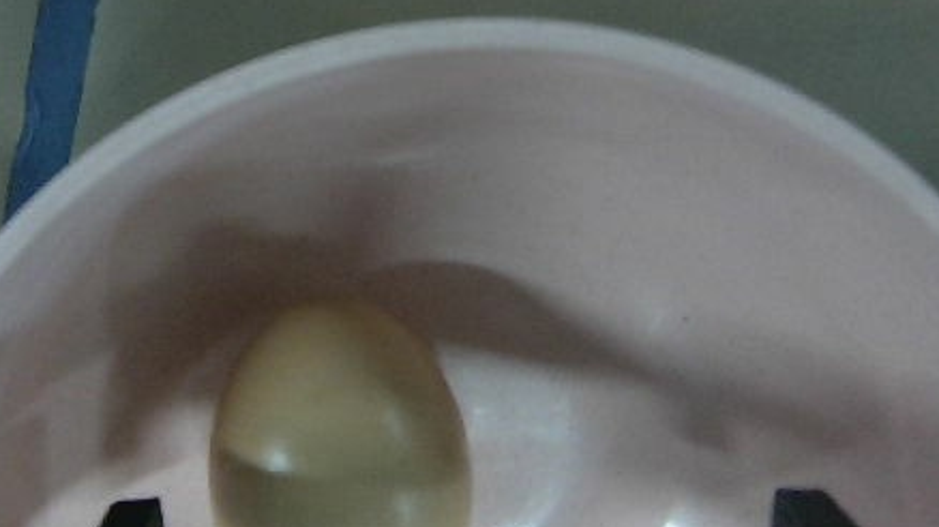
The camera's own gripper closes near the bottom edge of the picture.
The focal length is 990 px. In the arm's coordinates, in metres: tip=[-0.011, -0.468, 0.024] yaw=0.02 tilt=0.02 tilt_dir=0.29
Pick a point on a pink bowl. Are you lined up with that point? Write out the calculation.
Pink bowl: pixel (654, 206)
Spot straight below the gripper: (460, 522)
Offset right in the image ≈ 0.032 m
Offset up in the image ≈ 0.050 m
Image right, in the arm's axes = (cos(yaw), sin(yaw)) = (cos(0.02), sin(0.02)) = (1.000, 0.020)
Image up, in the arm's axes = (-sin(yaw), cos(yaw)) = (-0.020, 1.000)
Move = offset right × image right + offset up × image up = 0.032 × (1.000, 0.020) + 0.050 × (-0.020, 1.000) = (0.031, 0.051) m
Goal = tip + move = (-0.011, -0.468) + (0.031, 0.051) = (0.020, -0.417) m
Distance to move = √(0.031² + 0.051²) = 0.060 m
Lined up (within 0.02 m)? 0.060 ≥ 0.02, so no
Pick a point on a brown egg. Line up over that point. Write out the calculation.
Brown egg: pixel (339, 506)
Spot straight below the gripper: (460, 522)
Offset right in the image ≈ -0.019 m
Offset up in the image ≈ 0.008 m
Image right, in the arm's axes = (cos(yaw), sin(yaw)) = (cos(0.02), sin(0.02)) = (1.000, 0.020)
Image up, in the arm's axes = (-sin(yaw), cos(yaw)) = (-0.020, 1.000)
Move = offset right × image right + offset up × image up = -0.019 × (1.000, 0.020) + 0.008 × (-0.020, 1.000) = (-0.019, 0.008) m
Goal = tip + move = (-0.011, -0.468) + (-0.019, 0.008) = (-0.030, -0.460) m
Distance to move = √((-0.019)² + 0.008²) = 0.021 m
Lined up already (within 0.02 m)? 0.021 ≥ 0.02, so no
